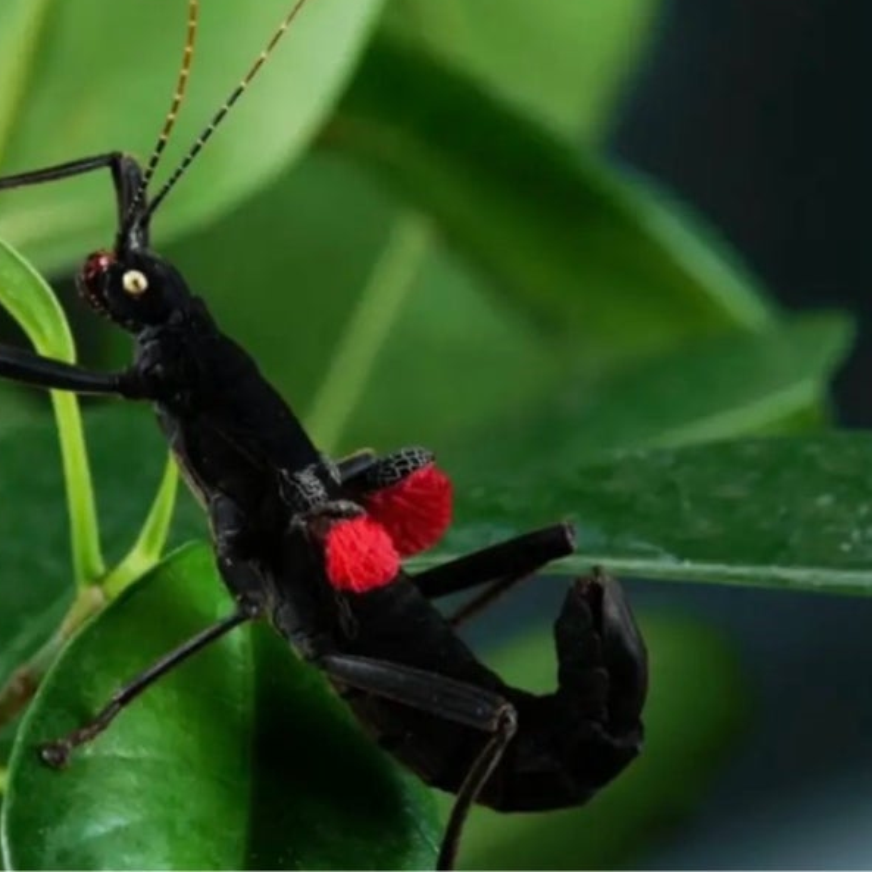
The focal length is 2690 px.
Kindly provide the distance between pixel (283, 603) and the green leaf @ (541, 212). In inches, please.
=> 2.3 inches.
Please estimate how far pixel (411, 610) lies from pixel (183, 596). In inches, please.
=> 0.6 inches.
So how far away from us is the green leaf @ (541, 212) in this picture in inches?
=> 7.2 inches.
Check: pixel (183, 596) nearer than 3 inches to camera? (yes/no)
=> No.
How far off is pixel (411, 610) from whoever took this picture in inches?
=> 5.4 inches.
